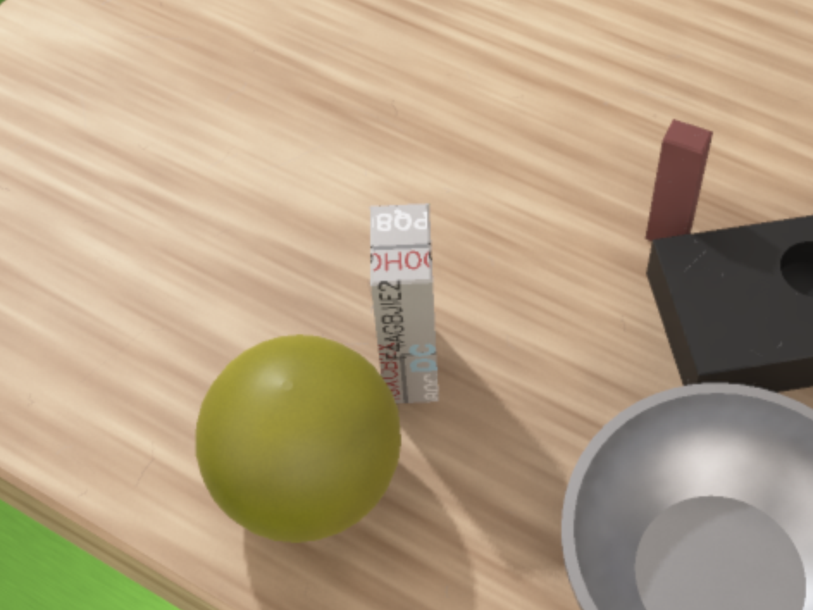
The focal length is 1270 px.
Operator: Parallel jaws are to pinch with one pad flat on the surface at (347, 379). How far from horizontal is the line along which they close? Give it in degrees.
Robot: 55
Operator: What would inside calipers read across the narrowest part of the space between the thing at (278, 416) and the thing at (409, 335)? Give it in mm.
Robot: 5
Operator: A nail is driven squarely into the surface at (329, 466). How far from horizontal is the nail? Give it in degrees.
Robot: 40
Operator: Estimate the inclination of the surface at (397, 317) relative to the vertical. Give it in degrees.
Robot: 0
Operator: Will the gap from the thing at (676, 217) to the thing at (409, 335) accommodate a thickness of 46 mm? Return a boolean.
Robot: true
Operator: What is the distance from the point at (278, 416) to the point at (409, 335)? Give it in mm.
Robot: 50
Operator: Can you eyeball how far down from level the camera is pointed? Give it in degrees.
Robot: 56
